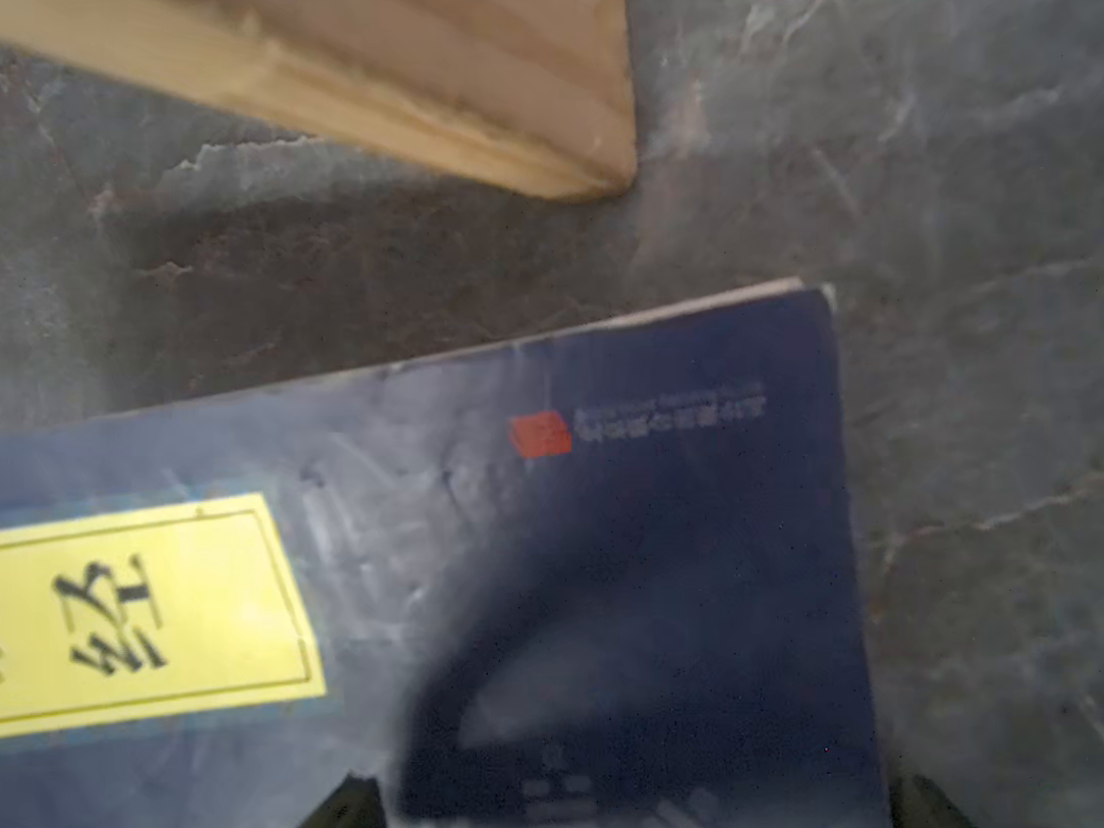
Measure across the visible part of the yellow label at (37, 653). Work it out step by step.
Physical size ≈ 3.0 cm
Edge pixels: (20, 527), (48, 731)
Apparent size = √((48 - 20)² + (731 - 527)²) = 206 px
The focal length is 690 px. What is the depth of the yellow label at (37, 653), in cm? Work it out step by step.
Distance = focal length × physical size / apparent size = 690 × 3.0 / 206 = 10.0 cm
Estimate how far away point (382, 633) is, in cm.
9.6
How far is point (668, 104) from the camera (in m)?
0.10
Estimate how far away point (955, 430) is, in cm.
8.8
